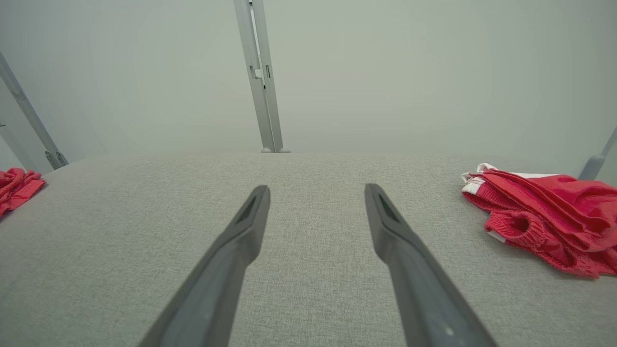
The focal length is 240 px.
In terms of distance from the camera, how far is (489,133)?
2.203 ft

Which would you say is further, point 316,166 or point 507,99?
point 507,99

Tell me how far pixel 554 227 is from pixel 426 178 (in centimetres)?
16.4

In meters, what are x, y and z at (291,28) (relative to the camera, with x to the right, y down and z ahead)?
(-0.046, -0.387, 0.634)

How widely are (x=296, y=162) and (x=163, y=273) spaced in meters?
0.273

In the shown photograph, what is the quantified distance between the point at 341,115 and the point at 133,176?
21.55 inches

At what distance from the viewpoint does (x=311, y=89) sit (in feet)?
2.311

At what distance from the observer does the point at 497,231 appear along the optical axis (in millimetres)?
243

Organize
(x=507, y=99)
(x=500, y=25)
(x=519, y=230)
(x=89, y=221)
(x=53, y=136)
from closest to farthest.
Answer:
(x=519, y=230), (x=89, y=221), (x=500, y=25), (x=507, y=99), (x=53, y=136)

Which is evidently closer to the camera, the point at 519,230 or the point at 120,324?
the point at 120,324

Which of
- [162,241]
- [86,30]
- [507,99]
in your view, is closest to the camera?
[162,241]

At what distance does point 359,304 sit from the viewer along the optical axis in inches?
8.18

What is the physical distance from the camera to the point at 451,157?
1.419 ft

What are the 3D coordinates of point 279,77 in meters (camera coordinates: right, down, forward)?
(-0.085, -0.282, 0.706)

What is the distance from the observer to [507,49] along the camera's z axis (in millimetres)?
565

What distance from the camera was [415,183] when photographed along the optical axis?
359 mm

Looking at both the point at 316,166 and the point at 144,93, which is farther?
the point at 144,93

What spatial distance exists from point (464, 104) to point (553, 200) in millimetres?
496

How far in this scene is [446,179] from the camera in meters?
0.366

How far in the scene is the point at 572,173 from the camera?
2.218ft

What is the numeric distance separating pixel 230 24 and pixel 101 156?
1.578 feet

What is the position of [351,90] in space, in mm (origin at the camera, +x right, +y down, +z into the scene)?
(125, -236, 686)

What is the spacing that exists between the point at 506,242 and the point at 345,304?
0.187 meters
